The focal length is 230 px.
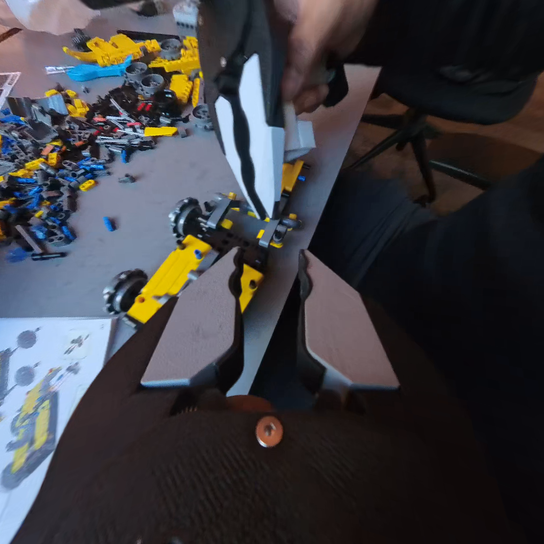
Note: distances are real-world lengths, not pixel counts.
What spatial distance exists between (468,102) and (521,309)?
3.042 ft

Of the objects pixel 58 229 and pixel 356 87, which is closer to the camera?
pixel 58 229

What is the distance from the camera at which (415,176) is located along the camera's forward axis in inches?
44.07

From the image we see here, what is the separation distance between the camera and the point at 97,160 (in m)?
0.260

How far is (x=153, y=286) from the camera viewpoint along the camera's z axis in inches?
6.61

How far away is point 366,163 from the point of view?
1.140 metres

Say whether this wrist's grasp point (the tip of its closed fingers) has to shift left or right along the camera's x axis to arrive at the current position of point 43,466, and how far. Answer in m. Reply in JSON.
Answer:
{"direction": "left", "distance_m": 0.152}

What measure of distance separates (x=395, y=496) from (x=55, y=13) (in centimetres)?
62.3

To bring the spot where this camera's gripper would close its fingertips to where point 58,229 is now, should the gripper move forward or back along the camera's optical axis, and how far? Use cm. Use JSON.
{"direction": "forward", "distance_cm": 7.1}

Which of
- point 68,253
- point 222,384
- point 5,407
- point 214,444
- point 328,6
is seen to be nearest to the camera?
point 214,444

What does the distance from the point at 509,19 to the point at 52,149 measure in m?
0.458

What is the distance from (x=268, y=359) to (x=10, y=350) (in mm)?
208

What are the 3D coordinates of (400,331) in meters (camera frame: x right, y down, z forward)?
(0.044, 0.021, 0.079)

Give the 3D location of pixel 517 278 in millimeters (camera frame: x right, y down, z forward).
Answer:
(141, 4, 131)

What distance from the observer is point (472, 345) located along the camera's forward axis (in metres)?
0.146

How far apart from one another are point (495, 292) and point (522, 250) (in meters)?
0.028

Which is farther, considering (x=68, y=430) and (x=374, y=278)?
(x=374, y=278)

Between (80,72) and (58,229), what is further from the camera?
(80,72)

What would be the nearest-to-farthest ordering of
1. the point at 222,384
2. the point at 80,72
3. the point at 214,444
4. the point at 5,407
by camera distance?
the point at 214,444
the point at 222,384
the point at 5,407
the point at 80,72

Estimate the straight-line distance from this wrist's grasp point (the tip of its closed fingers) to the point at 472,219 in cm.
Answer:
16.0

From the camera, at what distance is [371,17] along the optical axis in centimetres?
17.4

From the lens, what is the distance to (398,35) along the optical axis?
0.191 meters

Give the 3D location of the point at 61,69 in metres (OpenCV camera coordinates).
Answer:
(-0.307, -0.294, 0.332)

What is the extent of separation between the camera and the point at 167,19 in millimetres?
400

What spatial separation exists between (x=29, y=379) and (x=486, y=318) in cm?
32.7

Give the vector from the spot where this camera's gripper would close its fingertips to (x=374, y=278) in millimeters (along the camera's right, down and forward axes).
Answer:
(115, 23, 104)

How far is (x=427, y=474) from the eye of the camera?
44mm
